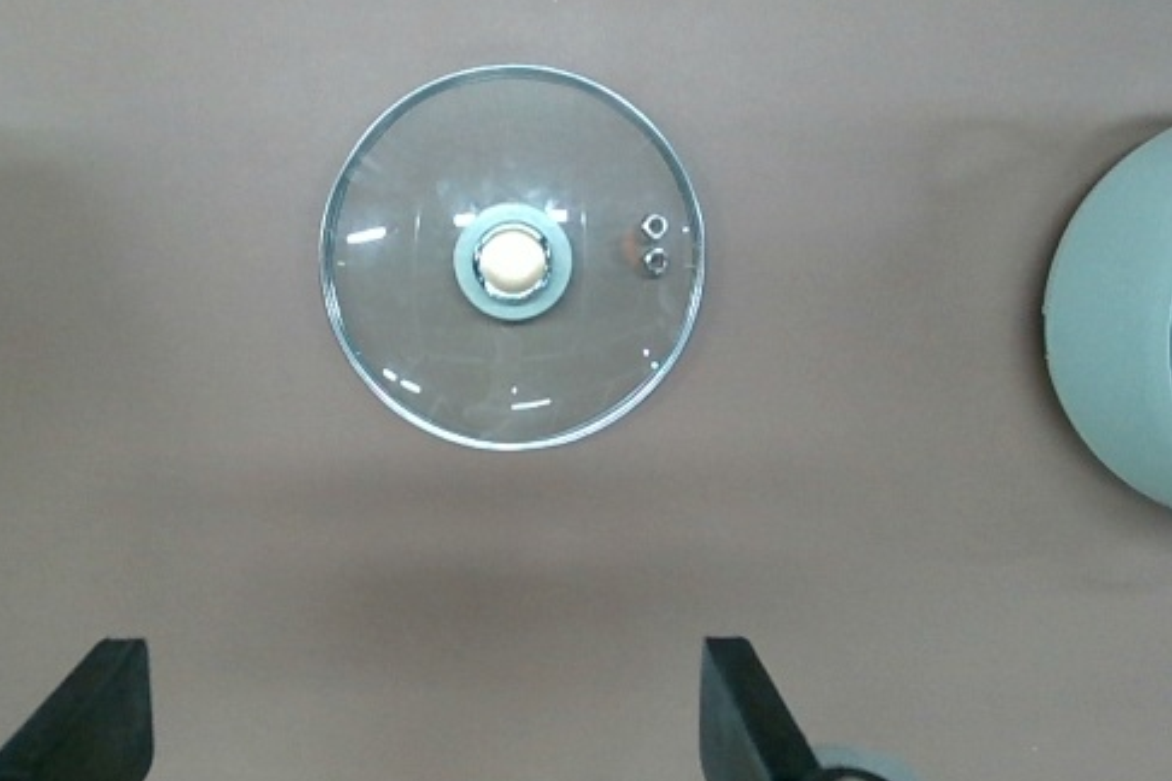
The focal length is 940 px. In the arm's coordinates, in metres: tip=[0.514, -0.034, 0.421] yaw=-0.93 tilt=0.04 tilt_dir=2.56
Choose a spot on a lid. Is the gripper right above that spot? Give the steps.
Lid: at (514, 235)
Spot straight below the gripper: (497, 336)
Error right in the picture ≈ 0.013 m
Error up in the picture ≈ 0.065 m
Picture right, in the arm's axes = (cos(yaw), sin(yaw)) = (cos(-0.93), sin(-0.93)) = (0.598, -0.802)
Picture up, in the arm's axes = (-sin(yaw), cos(yaw)) = (0.802, 0.598)
Move = error right × picture right + error up × picture up = 0.013 × (0.598, -0.802) + 0.065 × (0.802, 0.598) = (0.060, 0.028) m
New position = tip + move = (0.514, -0.034) + (0.060, 0.028) = (0.574, -0.006) m
Distance to move = √(0.060² + 0.028²) = 0.066 m
Lined up (within 0.02 m)? 0.066 ≥ 0.02, so no
